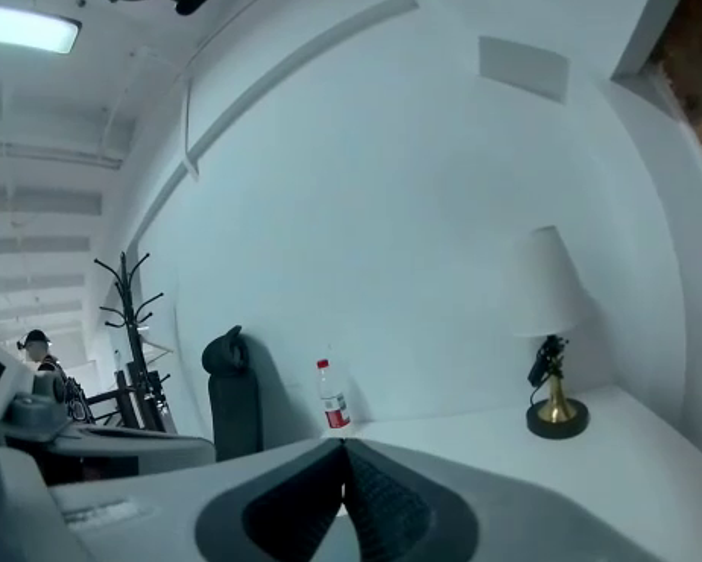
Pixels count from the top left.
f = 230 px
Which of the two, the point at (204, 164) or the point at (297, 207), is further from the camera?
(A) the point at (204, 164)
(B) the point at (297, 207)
(A) the point at (204, 164)
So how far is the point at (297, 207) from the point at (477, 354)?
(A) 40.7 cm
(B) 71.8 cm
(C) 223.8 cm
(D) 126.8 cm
(B) 71.8 cm
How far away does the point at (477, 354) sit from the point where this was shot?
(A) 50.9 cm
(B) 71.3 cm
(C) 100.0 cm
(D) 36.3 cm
(A) 50.9 cm
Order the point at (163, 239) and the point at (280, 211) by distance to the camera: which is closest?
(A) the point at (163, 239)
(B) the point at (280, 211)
(B) the point at (280, 211)
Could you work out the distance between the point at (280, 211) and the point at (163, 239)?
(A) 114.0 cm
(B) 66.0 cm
(A) 114.0 cm
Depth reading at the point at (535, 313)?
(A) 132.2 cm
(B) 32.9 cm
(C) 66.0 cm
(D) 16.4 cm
(B) 32.9 cm
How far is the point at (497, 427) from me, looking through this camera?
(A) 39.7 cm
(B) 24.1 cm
(A) 39.7 cm
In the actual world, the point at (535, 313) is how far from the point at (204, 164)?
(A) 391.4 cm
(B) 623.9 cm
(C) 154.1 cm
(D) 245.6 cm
(C) 154.1 cm
